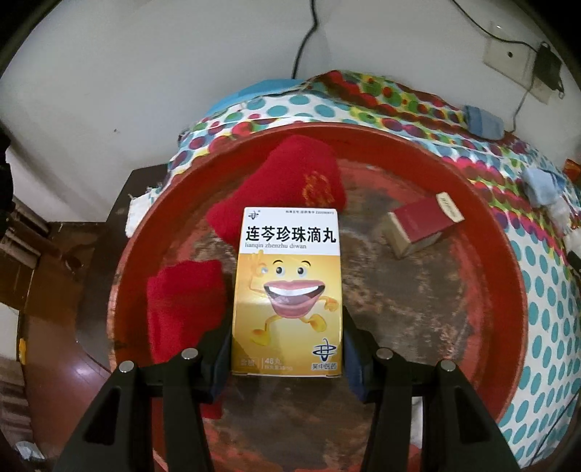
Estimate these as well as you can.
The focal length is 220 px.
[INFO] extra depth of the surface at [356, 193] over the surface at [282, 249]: 76 mm
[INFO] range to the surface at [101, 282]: 360 mm
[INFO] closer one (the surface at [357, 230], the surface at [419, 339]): the surface at [419, 339]
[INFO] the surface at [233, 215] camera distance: 138 mm
